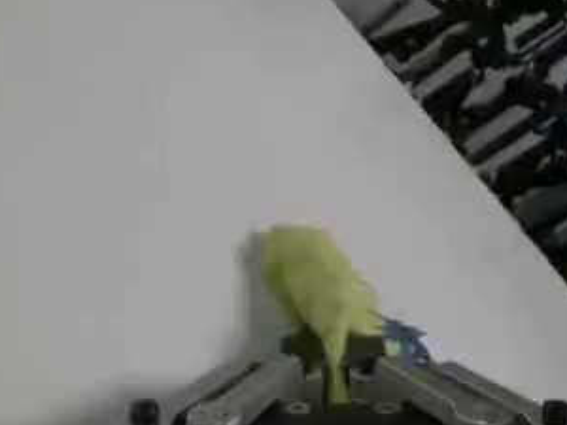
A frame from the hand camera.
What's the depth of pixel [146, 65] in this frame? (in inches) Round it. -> 10 inches from the camera.
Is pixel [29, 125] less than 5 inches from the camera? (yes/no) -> No
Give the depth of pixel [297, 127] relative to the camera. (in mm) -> It's 342 millimetres away.
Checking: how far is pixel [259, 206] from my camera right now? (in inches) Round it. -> I'd estimate 10 inches.
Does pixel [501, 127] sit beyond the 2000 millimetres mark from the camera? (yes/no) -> No
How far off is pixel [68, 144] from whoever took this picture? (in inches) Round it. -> The camera is 7 inches from pixel [68, 144].
